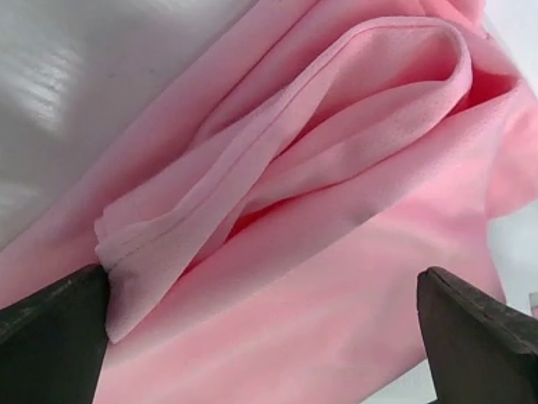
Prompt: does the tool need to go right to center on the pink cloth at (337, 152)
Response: Yes

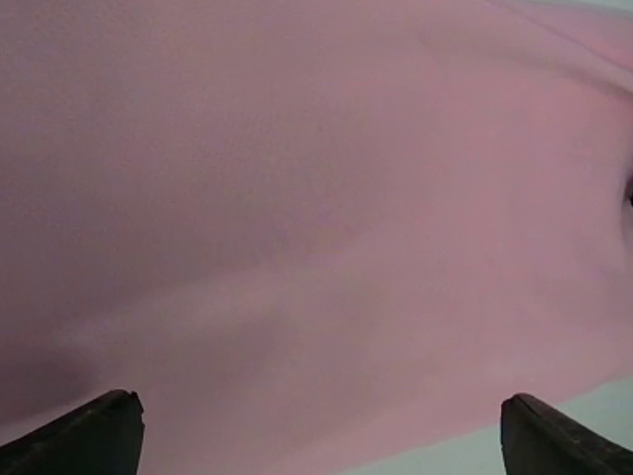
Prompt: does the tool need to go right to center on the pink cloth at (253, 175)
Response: No

